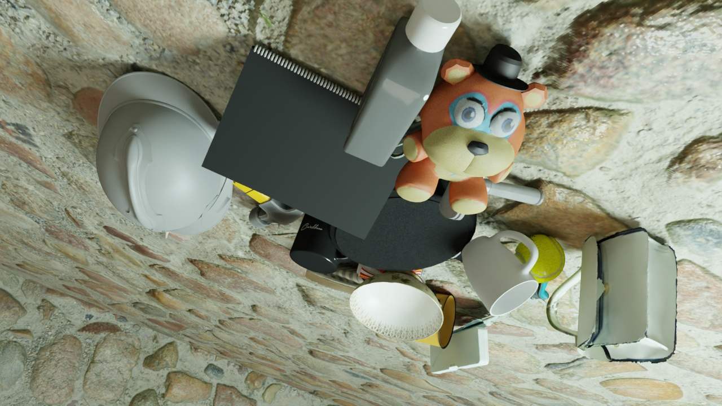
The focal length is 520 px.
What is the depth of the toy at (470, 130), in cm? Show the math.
Edge pixels: (504, 44), (420, 202)
Physical size parallel to the image plane ≈ 17.1 cm
Apparent size = √((504 − 420)² + (202 − 44)²) = 179 px
Distance = focal length × physical size ÷ apparent size = 520 × 17.1 ÷ 179 = 49.7 cm
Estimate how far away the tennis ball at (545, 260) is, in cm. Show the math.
Edge pixels: (529, 236), (559, 274)
Physical size parallel to the image plane ≈ 6.4 cm
Apparent size = √((559 − 529)² + (274 − 236)²) = 48 px
Distance = focal length × physical size ÷ apparent size = 520 × 6.4 ÷ 48 = 69.3 cm
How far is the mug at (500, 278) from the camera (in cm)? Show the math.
Edge pixels: (500, 231), (499, 315)
Physical size parallel to the image plane ≈ 10.8 cm
Apparent size = √((500 − 499)² + (315 − 231)²) = 84 px
Distance = focal length × physical size ÷ apparent size = 520 × 10.8 ÷ 84 = 66.9 cm
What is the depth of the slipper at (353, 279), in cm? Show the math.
Edge pixels: (305, 272), (449, 295)
Physical size parallel to the image plane ≈ 26.5 cm
Apparent size = √((449 − 305)² + (295 − 272)²) = 146 px
Distance = focal length × physical size ÷ apparent size = 520 × 26.5 ÷ 146 = 94.4 cm
